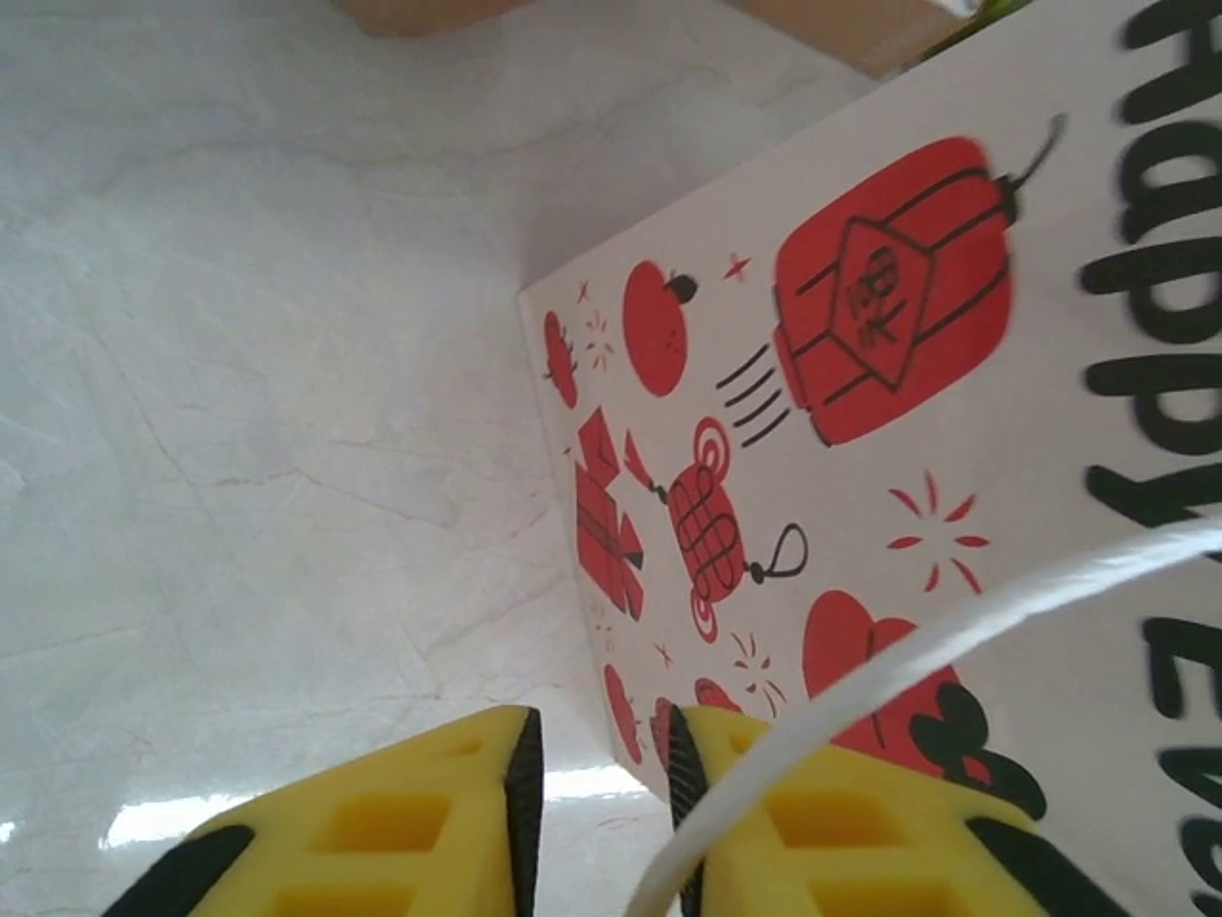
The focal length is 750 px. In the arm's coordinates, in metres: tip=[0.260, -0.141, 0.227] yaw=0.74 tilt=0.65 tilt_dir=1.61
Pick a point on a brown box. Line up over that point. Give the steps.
Brown box: pixel (875, 37)
Spot straight below the gripper: (358, 568)
Error right in the picture: about 0.230 m
Error up in the picture: about 0.240 m
Picture right, in the arm's axes = (cos(yaw), sin(yaw)) = (cos(0.74), sin(0.74)) = (0.738, 0.674)
Picture up, in the arm's axes = (-sin(yaw), cos(yaw)) = (-0.674, 0.738)
Move = error right * picture right + error up * picture up = 0.230 * (0.738, 0.674) + 0.240 * (-0.674, 0.738) = (0.008, 0.332) m
New position = tip + move = (0.260, -0.141) + (0.008, 0.332) = (0.268, 0.191) m
Distance to move = sqrt(0.008^2 + 0.332^2) = 0.332 m
Lined up already (within 0.02 m)? 0.332 >= 0.02, so no
